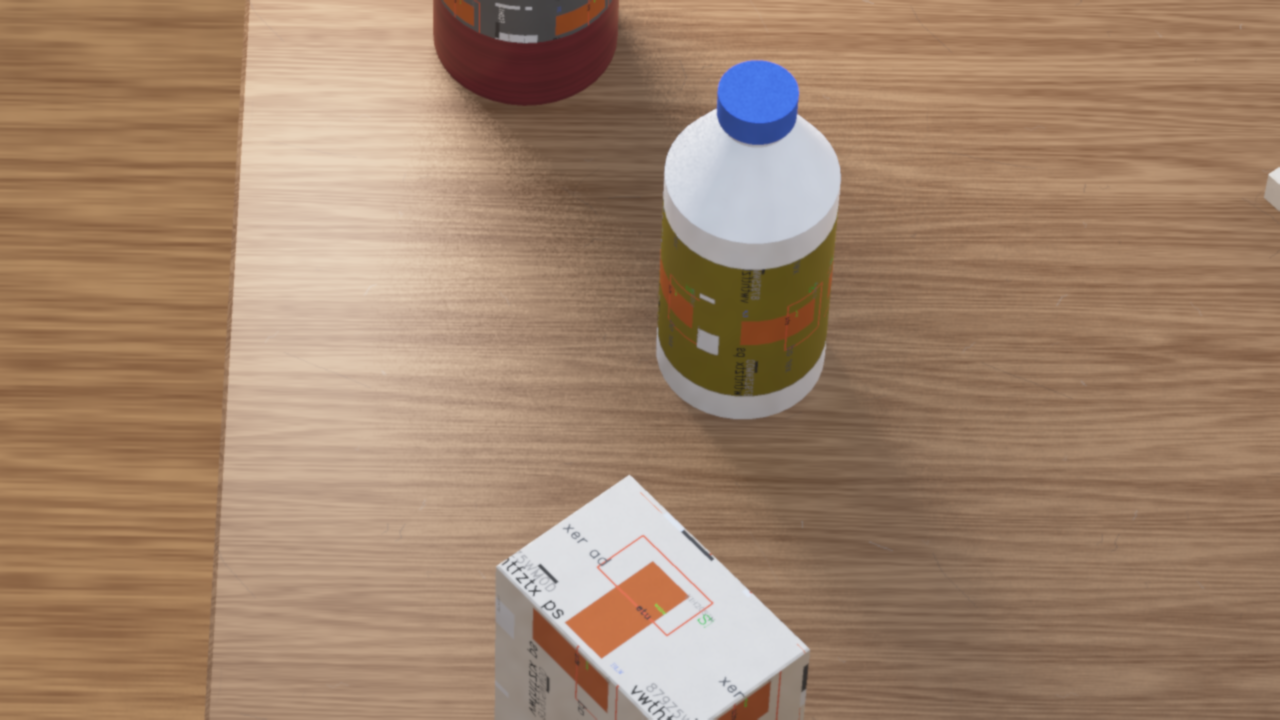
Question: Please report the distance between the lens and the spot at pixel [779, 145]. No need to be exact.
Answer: ~2.0 metres

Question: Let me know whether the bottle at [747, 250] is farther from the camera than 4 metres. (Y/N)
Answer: N

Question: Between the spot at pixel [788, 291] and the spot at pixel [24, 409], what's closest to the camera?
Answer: The spot at pixel [788, 291]

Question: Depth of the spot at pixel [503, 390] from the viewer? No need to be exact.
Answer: ~2.1 metres

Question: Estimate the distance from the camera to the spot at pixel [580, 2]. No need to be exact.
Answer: ~2.1 metres

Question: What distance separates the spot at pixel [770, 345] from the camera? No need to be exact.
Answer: ~2.0 metres

